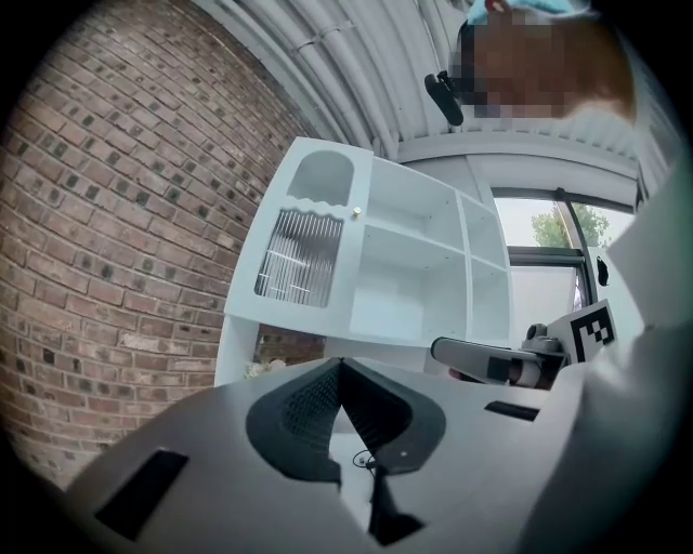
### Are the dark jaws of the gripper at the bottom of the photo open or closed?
The gripper's jaws appear closed, with their tips meeting.

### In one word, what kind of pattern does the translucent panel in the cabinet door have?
Stripes

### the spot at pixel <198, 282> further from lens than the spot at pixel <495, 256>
no

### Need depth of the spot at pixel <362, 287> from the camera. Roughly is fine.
roughly 26 inches

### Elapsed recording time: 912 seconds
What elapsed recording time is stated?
912 seconds

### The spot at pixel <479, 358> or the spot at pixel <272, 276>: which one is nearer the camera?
the spot at pixel <479, 358>

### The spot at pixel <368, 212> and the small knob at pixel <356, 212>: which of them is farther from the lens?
the spot at pixel <368, 212>

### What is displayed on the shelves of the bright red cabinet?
The cabinet is white, not red.

